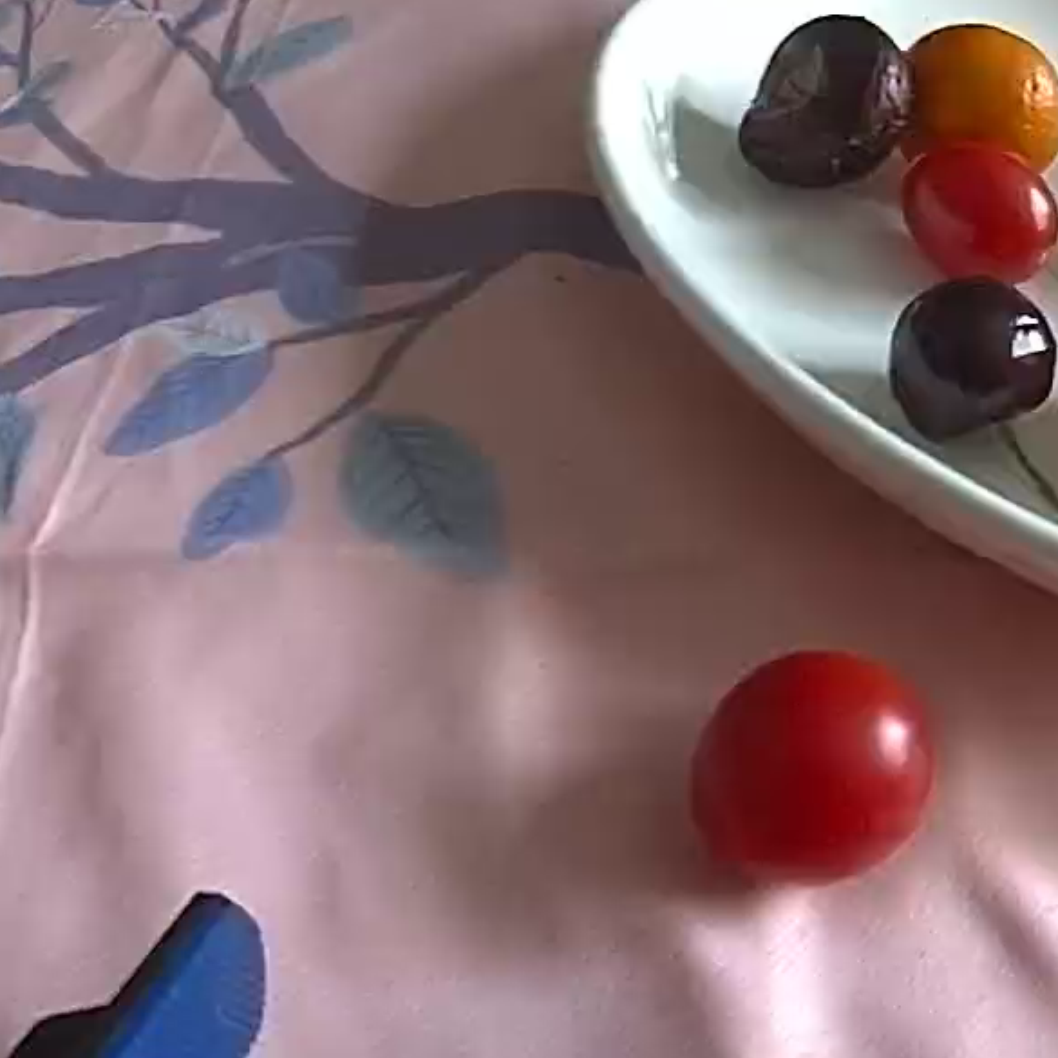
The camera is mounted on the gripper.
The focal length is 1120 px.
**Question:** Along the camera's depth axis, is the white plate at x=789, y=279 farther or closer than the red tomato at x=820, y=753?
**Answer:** farther

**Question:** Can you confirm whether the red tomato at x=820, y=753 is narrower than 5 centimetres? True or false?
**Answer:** true

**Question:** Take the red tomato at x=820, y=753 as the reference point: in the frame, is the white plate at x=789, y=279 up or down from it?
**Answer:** up

